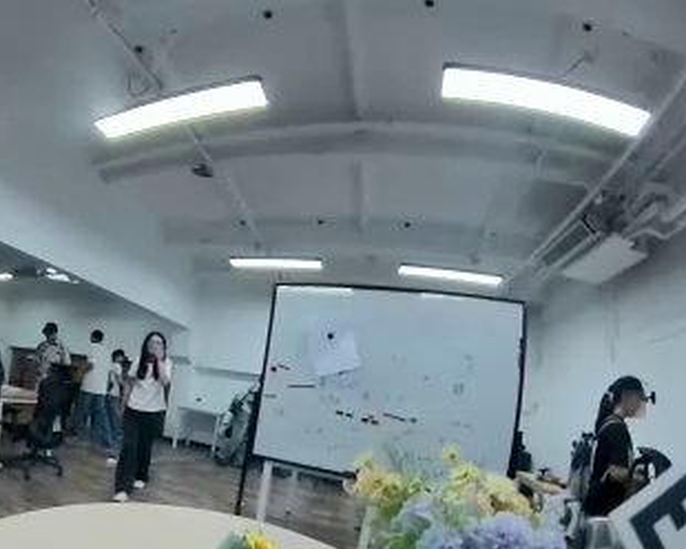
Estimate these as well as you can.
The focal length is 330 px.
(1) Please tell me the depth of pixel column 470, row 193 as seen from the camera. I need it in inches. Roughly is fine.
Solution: 145 inches
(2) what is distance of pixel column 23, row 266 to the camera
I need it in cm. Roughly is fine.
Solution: 363 centimetres
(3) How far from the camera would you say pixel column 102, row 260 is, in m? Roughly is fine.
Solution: 3.16 metres
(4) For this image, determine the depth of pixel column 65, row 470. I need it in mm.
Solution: 1931 millimetres
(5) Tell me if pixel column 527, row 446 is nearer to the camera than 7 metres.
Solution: Yes
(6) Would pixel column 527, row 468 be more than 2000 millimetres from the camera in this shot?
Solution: Yes
